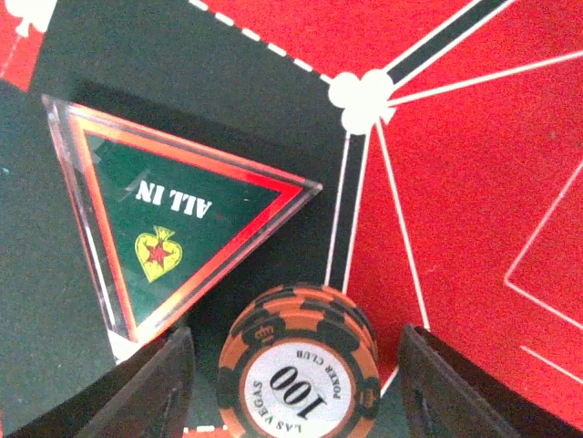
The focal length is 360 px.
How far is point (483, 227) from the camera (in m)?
0.09
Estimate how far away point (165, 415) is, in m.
0.08
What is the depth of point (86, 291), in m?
0.10
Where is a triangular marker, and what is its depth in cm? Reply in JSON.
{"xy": [170, 209], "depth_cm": 9.1}
